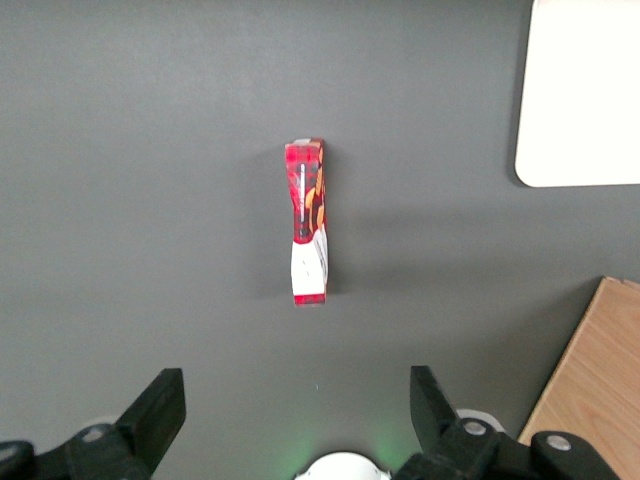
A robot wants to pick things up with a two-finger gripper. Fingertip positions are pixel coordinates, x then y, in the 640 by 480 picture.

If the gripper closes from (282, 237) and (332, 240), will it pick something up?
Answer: Yes

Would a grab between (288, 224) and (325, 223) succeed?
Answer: Yes

